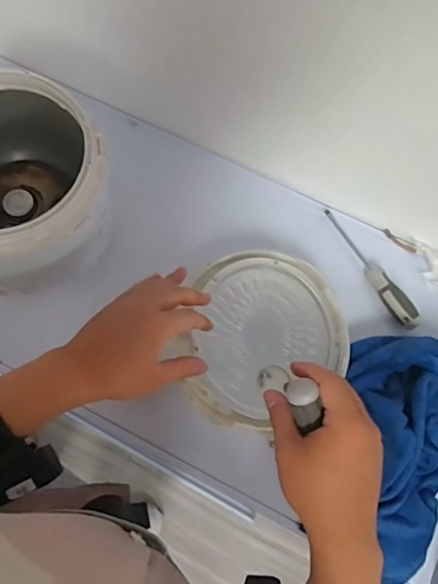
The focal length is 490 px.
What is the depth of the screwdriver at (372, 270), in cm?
64.5
